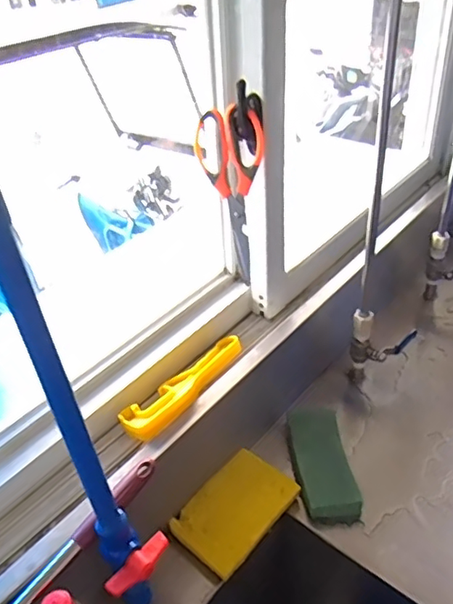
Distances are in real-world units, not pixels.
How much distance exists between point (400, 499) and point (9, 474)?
478 millimetres

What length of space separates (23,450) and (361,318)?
18.92 inches

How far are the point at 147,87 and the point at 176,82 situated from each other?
0.184 m

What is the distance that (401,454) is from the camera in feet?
2.504

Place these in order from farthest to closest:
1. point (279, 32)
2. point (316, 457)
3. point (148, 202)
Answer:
point (148, 202), point (316, 457), point (279, 32)

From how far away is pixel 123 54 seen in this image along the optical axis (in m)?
2.684

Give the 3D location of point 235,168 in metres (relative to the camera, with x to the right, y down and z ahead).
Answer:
(0.011, -0.154, 0.630)

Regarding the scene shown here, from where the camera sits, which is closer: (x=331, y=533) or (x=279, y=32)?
(x=279, y=32)

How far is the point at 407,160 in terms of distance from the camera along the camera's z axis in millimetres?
1237

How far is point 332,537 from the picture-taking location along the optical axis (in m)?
0.675

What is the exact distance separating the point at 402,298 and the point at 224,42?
0.592m

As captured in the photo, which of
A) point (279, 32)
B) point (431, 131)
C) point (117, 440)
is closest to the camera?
point (279, 32)

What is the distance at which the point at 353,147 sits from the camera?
1283 mm

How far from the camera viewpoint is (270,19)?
1.882 feet

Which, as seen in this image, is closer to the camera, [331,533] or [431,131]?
[331,533]

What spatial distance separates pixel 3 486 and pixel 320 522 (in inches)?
15.03

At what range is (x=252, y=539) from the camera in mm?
654

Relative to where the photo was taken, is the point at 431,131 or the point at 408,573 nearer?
the point at 408,573

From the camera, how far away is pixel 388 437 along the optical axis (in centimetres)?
78.7

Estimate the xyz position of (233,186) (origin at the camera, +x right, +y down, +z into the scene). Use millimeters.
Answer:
(8, -134, 633)

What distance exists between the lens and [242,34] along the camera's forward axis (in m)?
0.596

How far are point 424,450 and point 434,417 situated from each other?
59mm

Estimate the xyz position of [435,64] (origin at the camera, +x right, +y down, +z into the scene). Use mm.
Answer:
(412, -469, 1069)
